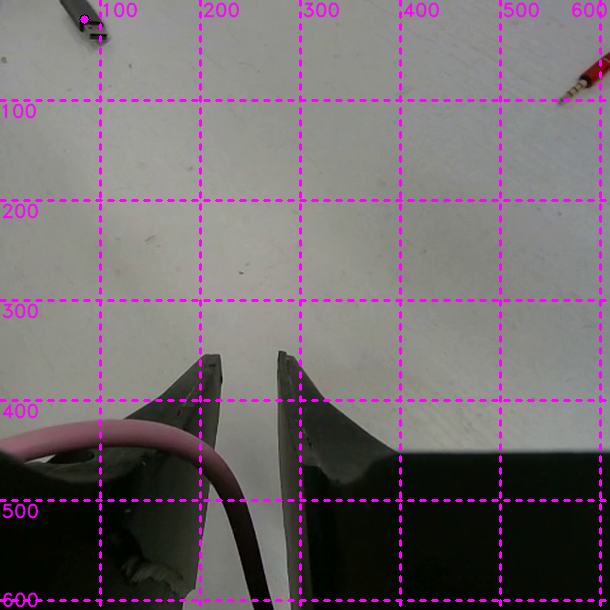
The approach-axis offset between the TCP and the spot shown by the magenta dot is 0.262 meters.
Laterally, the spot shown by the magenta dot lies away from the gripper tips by 0.113 meters to the left.
